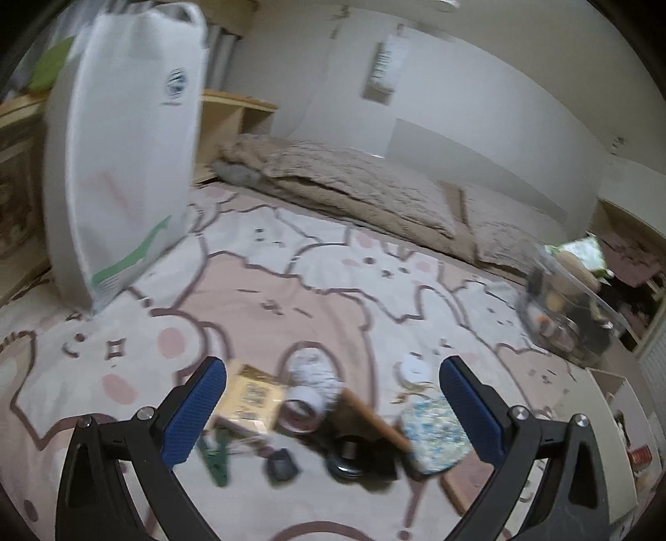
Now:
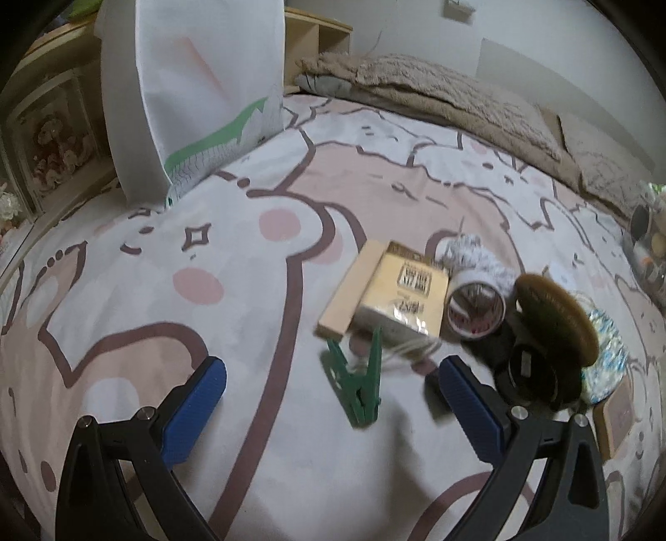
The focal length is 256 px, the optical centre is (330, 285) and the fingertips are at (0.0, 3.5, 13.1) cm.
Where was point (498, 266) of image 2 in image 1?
[329, 379]
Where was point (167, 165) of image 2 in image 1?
[91, 284]
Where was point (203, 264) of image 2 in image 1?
[121, 373]
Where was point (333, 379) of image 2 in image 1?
[202, 456]
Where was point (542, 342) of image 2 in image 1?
[368, 431]
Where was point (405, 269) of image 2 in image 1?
[248, 387]
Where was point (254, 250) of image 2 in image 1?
[154, 364]
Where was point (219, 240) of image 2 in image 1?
[130, 353]
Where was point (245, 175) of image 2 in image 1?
[149, 293]
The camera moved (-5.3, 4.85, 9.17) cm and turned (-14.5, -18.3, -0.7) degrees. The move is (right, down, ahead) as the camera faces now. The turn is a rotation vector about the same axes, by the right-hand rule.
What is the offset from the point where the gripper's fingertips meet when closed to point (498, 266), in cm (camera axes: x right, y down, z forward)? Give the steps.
Same point in image 1: (329, 379)
Lens distortion: too large to triangulate
Depth ≈ 17.3 cm
Right of the camera ≈ 13.5 cm
Down from the camera ≈ -1.5 cm
Offset = (right, down, depth) − fingertips = (13.5, -1.5, 17.3) − (0.0, 3.5, 13.1) = (13.5, -5.0, 4.2) cm
Between the fingers? no
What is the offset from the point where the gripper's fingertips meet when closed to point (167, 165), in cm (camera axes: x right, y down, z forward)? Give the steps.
Same point in image 1: (91, 284)
Lens distortion: too large to triangulate
Depth ≈ 19.4 cm
Right of the camera ≈ -16.0 cm
Down from the camera ≈ -11.8 cm
Offset = (right, down, depth) − fingertips = (-16.0, -11.8, 19.4) − (0.0, 3.5, 13.1) = (-16.0, -15.3, 6.3) cm
Between the fingers? no
